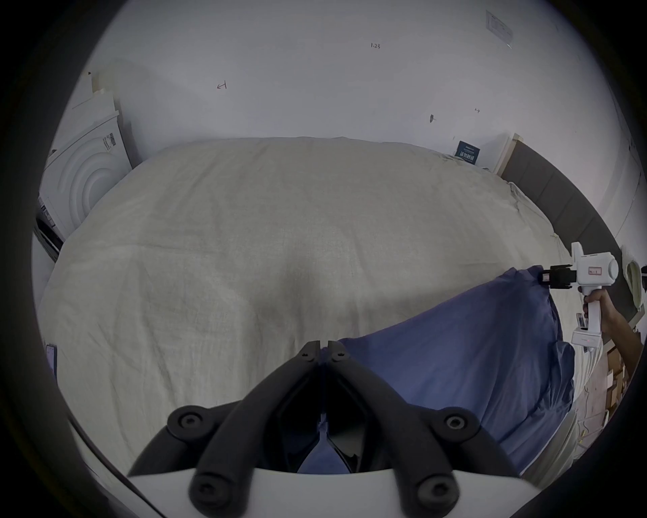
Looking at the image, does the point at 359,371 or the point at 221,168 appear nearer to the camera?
the point at 359,371

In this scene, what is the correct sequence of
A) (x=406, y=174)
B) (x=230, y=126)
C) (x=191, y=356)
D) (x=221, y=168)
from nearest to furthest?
(x=191, y=356), (x=221, y=168), (x=406, y=174), (x=230, y=126)

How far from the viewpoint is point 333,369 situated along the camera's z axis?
0.08m

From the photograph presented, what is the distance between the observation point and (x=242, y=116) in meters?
0.66

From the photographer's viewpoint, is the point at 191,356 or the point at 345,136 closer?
the point at 191,356

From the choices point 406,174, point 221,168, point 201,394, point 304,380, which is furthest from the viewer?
point 406,174

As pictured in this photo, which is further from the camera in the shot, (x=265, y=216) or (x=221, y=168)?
(x=221, y=168)

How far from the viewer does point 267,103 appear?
2.051ft

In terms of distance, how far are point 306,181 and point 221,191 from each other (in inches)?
7.71

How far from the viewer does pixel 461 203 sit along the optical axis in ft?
1.45

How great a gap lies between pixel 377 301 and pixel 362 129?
32.88 inches

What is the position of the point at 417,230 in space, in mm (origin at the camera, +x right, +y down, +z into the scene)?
(180, -56, 338)

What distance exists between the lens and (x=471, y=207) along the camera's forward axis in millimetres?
437

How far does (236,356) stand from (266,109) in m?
0.91

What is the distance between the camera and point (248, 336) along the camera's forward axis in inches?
7.83

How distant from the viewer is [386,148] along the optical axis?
0.66 meters

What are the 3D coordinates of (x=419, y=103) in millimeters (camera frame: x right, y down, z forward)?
(445, -732, 619)

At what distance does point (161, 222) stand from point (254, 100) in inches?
27.28

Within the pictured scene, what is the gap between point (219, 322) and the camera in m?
0.20

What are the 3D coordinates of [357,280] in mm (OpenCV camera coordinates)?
(45, 28, 259)

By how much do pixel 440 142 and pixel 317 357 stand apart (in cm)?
113.1

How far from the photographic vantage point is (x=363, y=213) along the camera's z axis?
13.90 inches

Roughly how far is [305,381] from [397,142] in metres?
0.99
